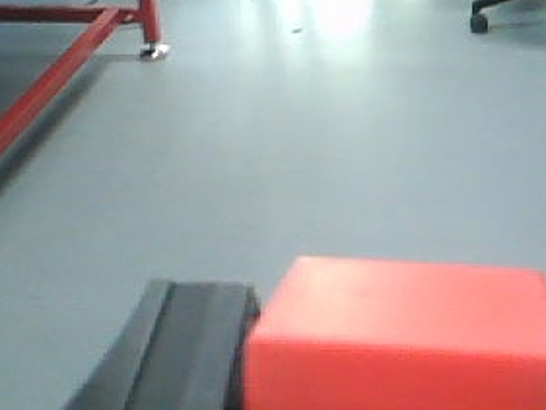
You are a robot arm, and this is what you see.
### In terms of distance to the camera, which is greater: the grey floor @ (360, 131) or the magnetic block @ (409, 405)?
grey floor

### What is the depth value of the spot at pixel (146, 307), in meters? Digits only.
0.11

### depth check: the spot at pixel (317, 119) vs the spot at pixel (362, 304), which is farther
spot at pixel (317, 119)

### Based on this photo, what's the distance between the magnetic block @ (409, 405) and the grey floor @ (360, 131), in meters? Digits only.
2.15

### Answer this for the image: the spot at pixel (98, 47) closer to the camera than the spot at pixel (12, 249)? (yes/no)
No

